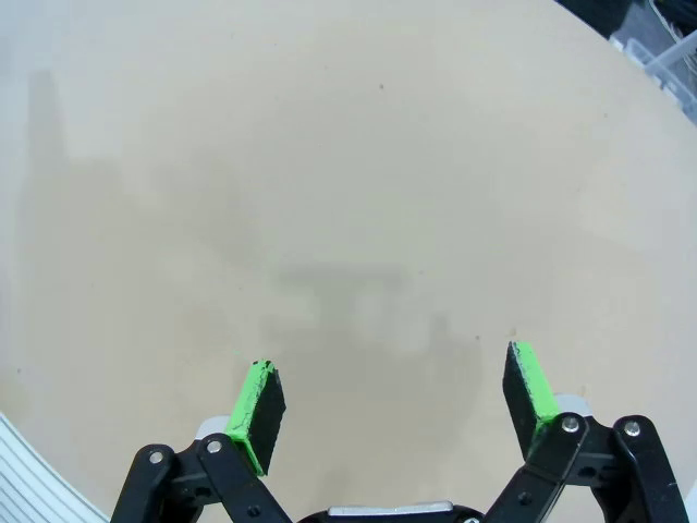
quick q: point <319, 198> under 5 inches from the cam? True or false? false
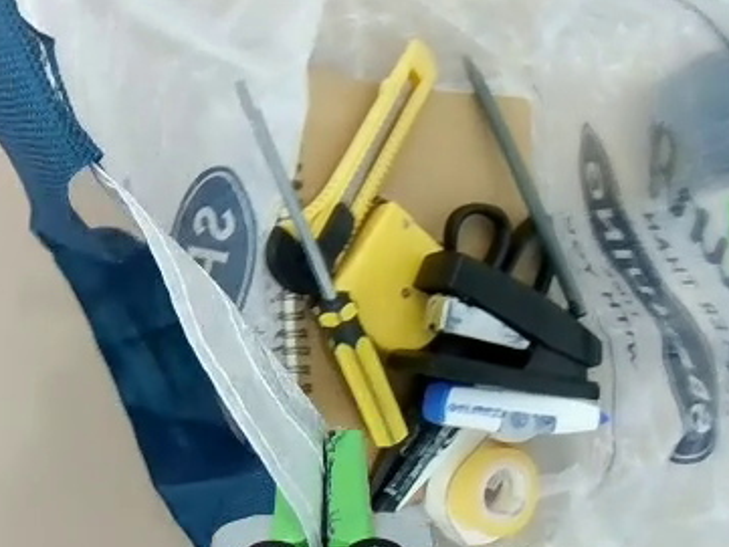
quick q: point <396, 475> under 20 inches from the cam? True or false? true
